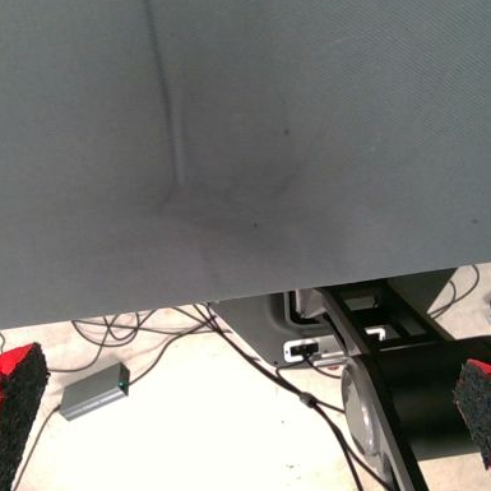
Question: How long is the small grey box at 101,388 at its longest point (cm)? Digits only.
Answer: 22.0

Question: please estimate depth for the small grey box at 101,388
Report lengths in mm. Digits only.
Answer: 1415

